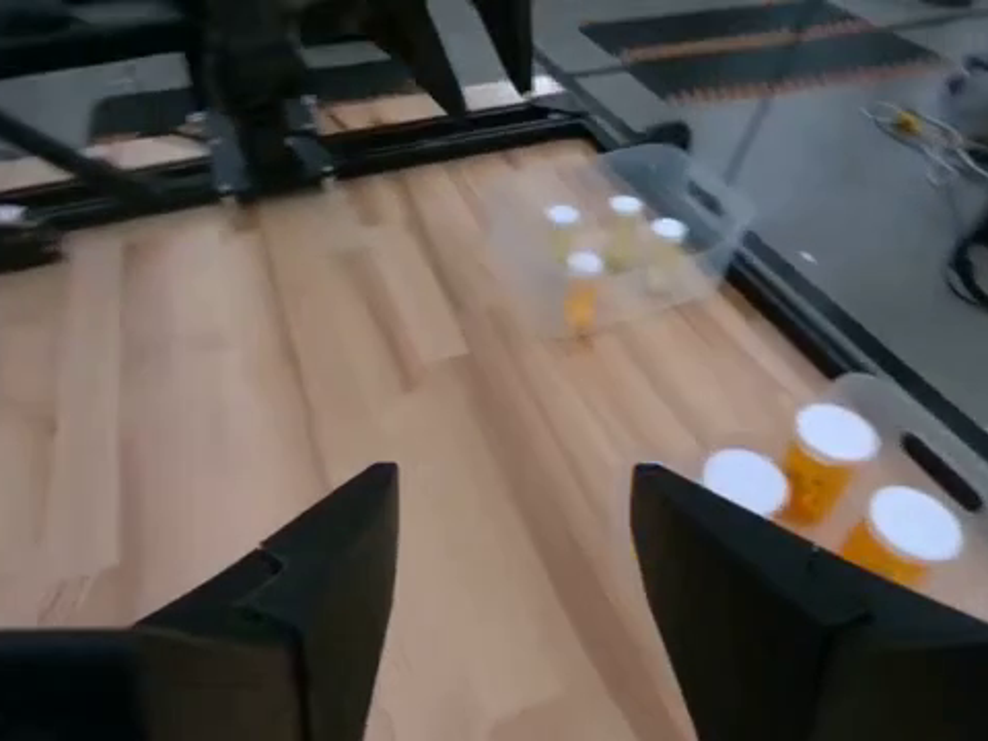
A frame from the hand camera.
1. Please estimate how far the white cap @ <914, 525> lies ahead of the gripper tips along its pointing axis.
20.6 cm
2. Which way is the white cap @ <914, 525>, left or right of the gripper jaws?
Right
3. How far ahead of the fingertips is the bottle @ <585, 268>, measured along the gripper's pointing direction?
41.9 cm
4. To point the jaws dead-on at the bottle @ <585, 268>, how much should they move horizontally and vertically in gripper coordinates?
Right: 8.4 cm, down: 4.8 cm
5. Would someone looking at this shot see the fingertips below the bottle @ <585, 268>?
Yes
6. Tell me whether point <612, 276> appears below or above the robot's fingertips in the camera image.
Above
